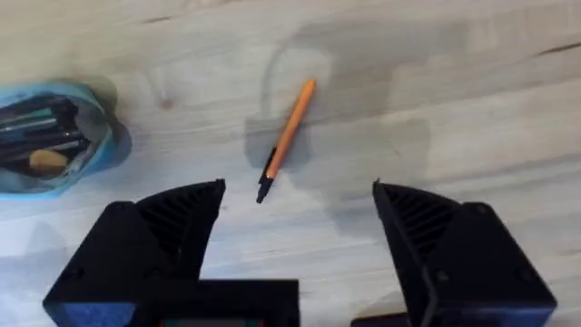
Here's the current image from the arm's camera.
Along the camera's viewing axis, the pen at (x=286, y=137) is 0.35 meters out.
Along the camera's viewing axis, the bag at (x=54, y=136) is 0.33 meters out.
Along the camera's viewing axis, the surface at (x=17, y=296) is 0.42 meters out.
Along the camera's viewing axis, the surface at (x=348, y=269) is 0.39 meters out.
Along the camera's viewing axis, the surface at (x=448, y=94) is 0.34 meters out.
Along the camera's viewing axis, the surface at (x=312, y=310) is 0.40 meters out.
